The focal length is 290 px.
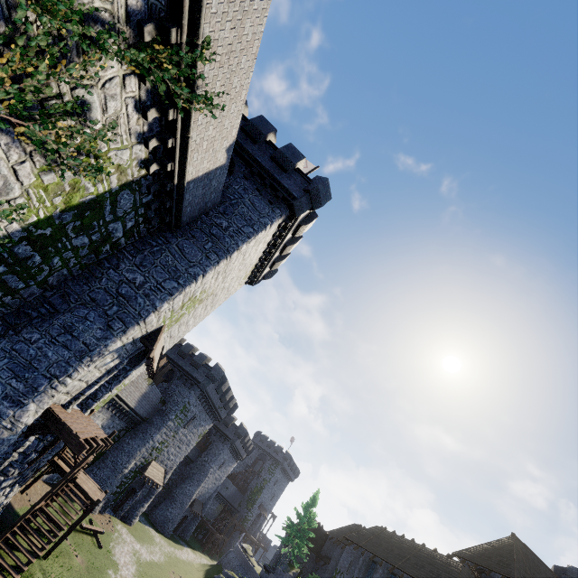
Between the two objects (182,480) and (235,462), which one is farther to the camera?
(235,462)

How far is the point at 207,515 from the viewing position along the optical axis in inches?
2179

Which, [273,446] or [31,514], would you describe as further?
[273,446]

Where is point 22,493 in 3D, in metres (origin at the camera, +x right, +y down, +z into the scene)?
(-17.07, 13.08, 18.48)

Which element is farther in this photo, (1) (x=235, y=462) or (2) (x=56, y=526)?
(1) (x=235, y=462)

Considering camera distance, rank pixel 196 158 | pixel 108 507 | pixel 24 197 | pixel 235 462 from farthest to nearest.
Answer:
pixel 235 462 > pixel 108 507 > pixel 196 158 > pixel 24 197

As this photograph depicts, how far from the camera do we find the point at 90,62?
232 inches

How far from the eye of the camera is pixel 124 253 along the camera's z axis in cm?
1224

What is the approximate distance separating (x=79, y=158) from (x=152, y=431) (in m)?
31.1

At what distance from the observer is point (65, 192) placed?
806cm

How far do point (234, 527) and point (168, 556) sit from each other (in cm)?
2910

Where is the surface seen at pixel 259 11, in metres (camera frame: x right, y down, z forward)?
(-0.80, -7.53, 7.84)

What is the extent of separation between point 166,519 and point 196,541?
16.0 metres

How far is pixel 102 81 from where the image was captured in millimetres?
6613

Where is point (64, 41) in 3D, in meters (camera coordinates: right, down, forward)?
(-4.07, -4.48, 5.25)

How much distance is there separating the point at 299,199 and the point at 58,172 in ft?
37.9

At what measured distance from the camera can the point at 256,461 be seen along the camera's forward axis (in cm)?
7162

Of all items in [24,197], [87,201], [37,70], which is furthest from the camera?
[87,201]

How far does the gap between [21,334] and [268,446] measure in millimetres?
73794

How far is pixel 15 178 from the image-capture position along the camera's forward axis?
675 centimetres

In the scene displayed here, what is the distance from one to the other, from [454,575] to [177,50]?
38.2 metres

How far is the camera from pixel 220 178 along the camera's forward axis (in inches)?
516

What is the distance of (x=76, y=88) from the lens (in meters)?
6.30
